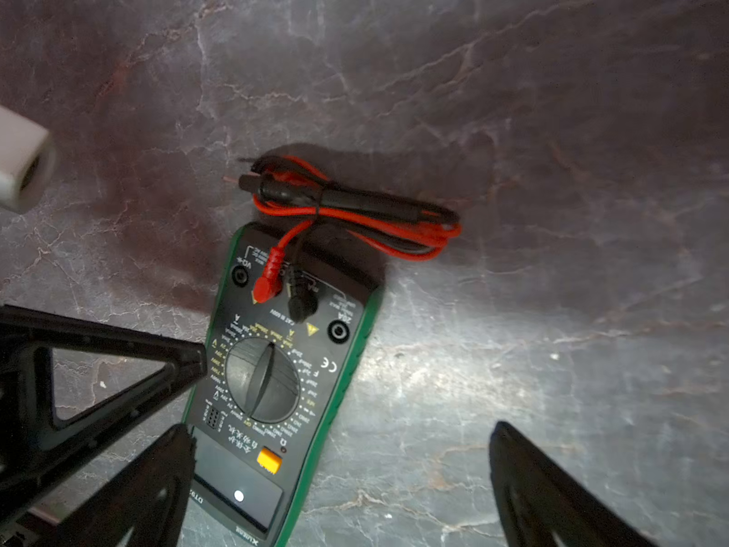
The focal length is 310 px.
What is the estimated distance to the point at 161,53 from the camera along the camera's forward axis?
0.16m

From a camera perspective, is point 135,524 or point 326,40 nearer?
point 135,524

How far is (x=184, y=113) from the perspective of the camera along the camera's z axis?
0.546 ft

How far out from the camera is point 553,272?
0.458ft

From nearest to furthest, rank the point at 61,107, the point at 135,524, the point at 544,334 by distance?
the point at 135,524 < the point at 544,334 < the point at 61,107

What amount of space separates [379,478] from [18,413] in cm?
16.5

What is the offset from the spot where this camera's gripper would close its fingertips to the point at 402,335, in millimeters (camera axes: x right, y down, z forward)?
(27, -19, 65)

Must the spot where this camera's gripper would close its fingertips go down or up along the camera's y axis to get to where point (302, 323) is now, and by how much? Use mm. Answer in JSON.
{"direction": "up", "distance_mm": 26}

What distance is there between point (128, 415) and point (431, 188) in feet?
0.52

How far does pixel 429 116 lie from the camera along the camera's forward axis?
13.8cm

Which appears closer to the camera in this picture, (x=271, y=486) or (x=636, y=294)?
(x=636, y=294)

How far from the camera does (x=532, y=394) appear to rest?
0.15m

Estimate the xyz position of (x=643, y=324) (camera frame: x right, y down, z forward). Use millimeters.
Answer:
(111, 19, 136)

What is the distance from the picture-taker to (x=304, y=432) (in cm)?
15.5

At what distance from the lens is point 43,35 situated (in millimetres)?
180

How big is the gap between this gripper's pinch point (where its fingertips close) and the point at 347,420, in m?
0.09

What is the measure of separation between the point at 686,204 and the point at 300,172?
0.15 metres

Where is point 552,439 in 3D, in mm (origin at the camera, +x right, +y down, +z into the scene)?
(86, 72, 153)

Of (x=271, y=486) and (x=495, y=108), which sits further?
(x=271, y=486)

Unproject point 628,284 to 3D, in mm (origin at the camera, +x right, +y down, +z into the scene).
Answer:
(105, 4, 134)

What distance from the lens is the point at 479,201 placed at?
141mm

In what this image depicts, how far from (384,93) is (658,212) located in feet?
0.38

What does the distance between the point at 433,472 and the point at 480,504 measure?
0.03 m

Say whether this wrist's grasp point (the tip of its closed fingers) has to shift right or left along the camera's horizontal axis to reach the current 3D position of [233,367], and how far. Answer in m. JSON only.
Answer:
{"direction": "left", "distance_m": 0.062}

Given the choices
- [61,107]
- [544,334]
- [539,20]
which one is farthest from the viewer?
[61,107]

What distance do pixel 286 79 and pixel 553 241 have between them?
0.466 ft

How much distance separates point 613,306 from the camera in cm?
13.7
